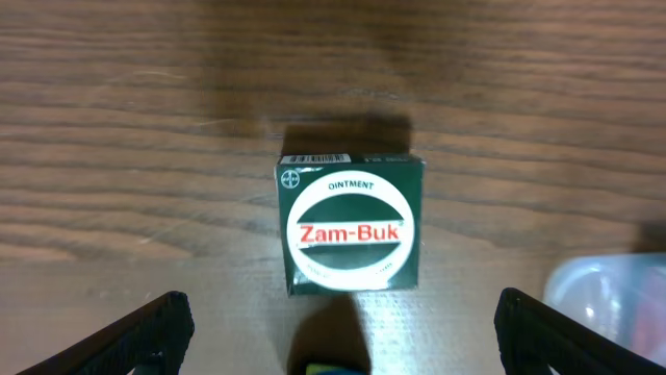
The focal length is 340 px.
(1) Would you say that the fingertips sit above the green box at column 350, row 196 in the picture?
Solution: no
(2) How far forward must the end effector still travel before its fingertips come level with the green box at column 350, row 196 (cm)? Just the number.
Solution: 5.8
